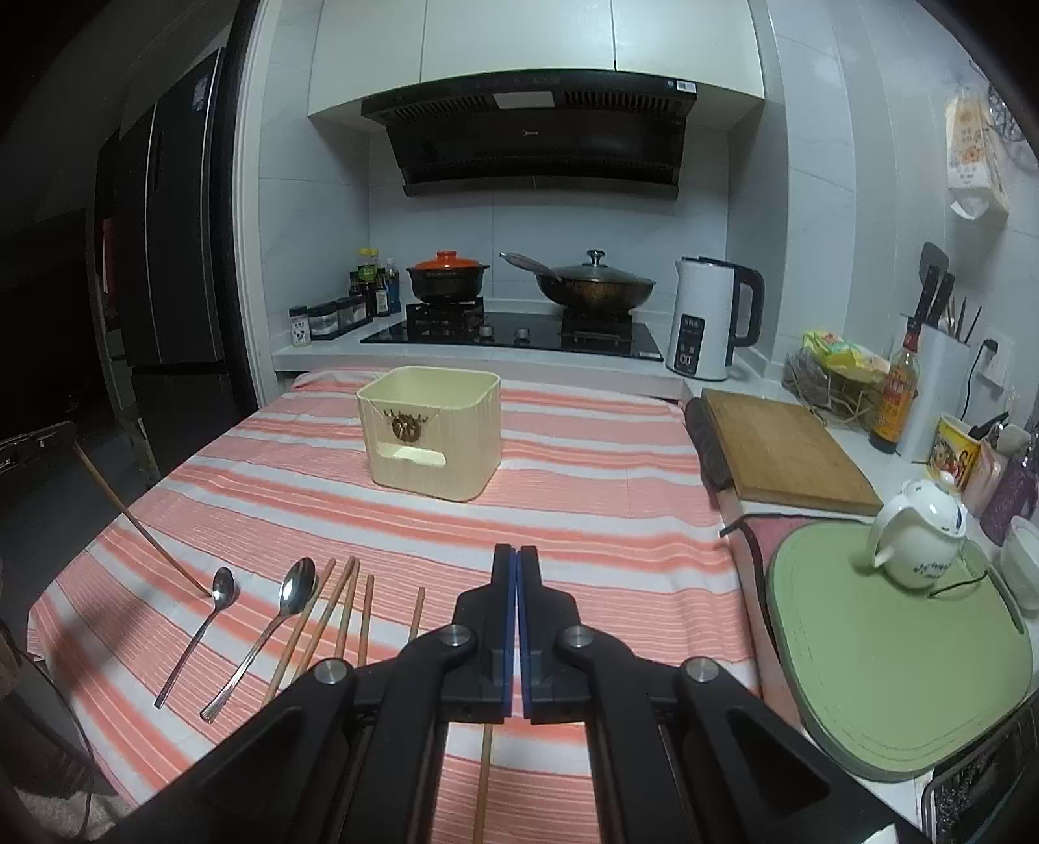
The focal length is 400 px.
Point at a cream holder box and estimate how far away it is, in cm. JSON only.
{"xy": [432, 435], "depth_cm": 45.1}
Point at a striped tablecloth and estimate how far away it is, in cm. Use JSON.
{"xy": [584, 494], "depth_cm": 49.6}
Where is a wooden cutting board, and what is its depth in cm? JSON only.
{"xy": [785, 448], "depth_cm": 44.6}
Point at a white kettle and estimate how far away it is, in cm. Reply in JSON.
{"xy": [707, 325], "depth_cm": 68.2}
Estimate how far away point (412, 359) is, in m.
0.852
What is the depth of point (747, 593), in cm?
31.2
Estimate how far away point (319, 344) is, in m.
0.989
